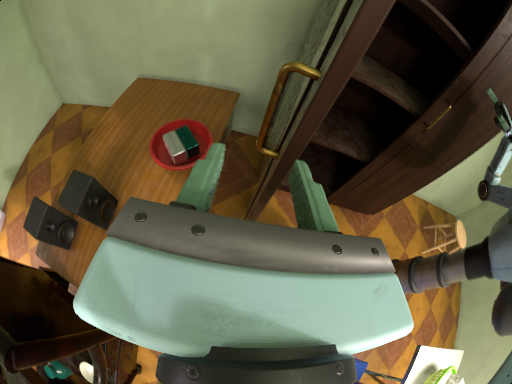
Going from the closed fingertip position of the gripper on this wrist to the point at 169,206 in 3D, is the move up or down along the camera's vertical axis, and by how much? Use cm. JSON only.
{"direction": "down", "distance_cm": 2.9}

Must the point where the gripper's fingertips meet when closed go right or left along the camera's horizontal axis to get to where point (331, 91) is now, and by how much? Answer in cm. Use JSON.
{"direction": "right", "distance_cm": 6.1}

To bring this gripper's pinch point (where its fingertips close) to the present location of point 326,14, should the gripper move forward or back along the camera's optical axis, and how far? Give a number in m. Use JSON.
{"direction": "forward", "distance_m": 0.287}

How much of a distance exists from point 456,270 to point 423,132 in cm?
57.8

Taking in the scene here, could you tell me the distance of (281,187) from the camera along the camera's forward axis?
133.3 centimetres

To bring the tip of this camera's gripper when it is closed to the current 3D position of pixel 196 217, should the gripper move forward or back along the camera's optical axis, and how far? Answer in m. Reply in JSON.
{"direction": "back", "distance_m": 0.088}

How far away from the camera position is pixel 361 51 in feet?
0.319

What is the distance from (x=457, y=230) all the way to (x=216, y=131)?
221.4cm

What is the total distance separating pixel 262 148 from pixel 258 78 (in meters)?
0.991

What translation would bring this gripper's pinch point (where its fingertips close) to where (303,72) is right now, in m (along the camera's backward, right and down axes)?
(-0.011, 0.045, -0.095)

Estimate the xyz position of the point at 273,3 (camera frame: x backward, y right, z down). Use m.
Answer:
(-0.607, 0.085, -0.911)

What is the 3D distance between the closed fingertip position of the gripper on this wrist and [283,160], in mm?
96

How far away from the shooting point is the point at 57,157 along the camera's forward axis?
3.553ft

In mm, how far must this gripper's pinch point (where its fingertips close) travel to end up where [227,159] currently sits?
1279

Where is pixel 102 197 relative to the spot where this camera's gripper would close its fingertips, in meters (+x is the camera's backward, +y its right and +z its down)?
(-0.443, -0.612, 0.045)

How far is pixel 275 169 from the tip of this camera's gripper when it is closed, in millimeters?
116

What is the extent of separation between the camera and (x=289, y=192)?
1.373 m

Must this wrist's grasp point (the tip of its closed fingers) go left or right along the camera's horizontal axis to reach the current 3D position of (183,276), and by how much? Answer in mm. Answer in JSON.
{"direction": "left", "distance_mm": 21}

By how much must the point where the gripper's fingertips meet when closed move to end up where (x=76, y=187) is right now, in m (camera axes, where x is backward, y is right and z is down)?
(-0.330, -0.652, 0.007)

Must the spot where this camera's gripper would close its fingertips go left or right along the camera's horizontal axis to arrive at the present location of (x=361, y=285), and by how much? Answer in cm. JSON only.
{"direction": "right", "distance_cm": 3.4}
